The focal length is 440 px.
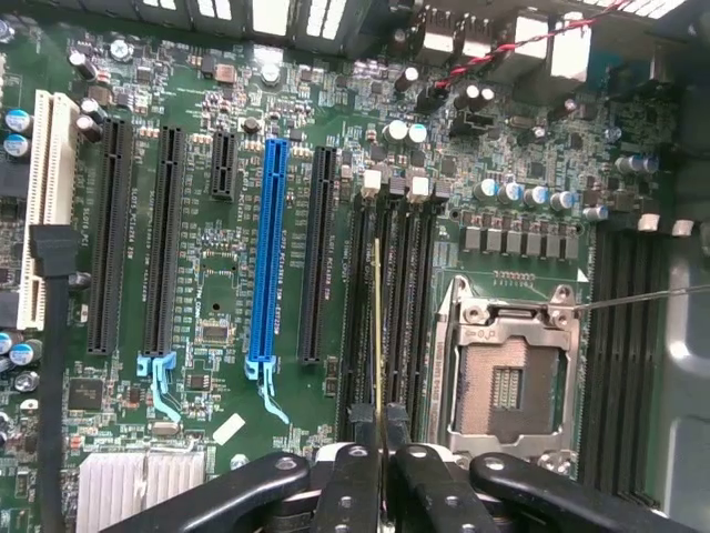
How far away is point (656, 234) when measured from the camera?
21.3 centimetres

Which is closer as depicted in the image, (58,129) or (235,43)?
(58,129)

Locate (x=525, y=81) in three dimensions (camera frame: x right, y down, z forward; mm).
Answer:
(78, -87, 197)

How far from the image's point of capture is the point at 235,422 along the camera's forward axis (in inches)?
7.20

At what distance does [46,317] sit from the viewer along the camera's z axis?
0.498 feet

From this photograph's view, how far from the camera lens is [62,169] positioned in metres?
0.158

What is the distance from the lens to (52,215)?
155mm

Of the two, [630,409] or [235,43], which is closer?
[235,43]

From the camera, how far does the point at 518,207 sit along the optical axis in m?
0.209

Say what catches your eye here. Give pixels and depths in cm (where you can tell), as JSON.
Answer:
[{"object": "processor socket", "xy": [514, 379], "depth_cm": 20.7}, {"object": "ram", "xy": [378, 333]}]

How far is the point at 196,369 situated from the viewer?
18.0 cm

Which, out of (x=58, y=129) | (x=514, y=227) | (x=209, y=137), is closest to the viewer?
(x=58, y=129)

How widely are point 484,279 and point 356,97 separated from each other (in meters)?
0.101

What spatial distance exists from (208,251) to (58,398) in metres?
0.078

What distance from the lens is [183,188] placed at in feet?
0.584

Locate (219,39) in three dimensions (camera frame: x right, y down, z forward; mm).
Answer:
(-56, -97, 180)

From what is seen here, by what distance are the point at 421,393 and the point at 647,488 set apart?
0.136 meters

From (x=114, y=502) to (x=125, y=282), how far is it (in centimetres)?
8.4
